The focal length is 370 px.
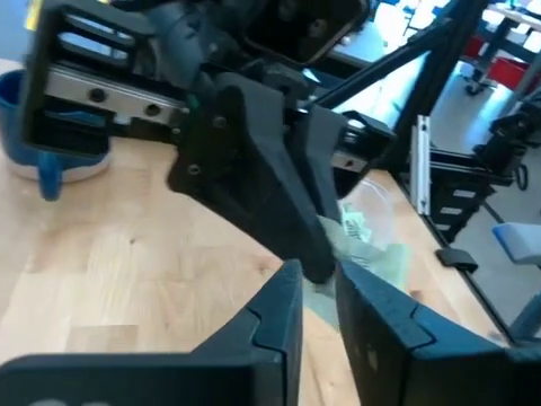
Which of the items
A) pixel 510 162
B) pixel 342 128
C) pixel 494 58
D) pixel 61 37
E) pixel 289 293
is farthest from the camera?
pixel 494 58

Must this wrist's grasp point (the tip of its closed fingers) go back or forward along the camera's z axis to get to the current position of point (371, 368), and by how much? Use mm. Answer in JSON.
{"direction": "back", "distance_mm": 34}

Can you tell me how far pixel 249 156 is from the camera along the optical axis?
0.487 ft

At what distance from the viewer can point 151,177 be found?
1.452 ft

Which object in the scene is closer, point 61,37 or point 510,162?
point 61,37

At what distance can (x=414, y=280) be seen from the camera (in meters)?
0.419

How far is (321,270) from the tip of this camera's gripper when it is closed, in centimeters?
2.0

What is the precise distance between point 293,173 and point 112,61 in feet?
0.259

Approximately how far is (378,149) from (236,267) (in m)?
0.203

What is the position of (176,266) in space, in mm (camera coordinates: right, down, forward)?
(-89, 61, 350)

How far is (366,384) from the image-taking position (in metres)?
0.079

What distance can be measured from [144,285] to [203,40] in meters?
0.225

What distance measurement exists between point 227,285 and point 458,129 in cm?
281.0

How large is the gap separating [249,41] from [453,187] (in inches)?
23.94

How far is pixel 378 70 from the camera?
507 mm

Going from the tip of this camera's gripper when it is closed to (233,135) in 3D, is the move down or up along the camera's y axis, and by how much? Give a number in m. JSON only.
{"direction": "up", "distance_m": 0.048}

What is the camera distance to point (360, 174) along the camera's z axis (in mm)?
232

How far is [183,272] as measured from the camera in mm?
346

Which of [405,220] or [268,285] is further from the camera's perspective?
[405,220]

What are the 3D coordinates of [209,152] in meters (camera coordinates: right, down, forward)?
(-0.025, -0.021, 0.153)

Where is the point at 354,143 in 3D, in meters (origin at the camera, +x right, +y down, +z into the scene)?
(0.050, -0.035, 0.214)

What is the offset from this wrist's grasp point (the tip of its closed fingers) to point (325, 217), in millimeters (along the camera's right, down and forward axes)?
(7, -15, 32)

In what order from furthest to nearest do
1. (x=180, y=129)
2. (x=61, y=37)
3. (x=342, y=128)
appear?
(x=342, y=128) → (x=180, y=129) → (x=61, y=37)

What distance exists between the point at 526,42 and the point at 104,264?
3.921 metres

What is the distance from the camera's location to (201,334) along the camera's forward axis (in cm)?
30.2

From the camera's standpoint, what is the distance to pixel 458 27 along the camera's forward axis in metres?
0.479

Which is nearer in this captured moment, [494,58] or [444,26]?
[444,26]
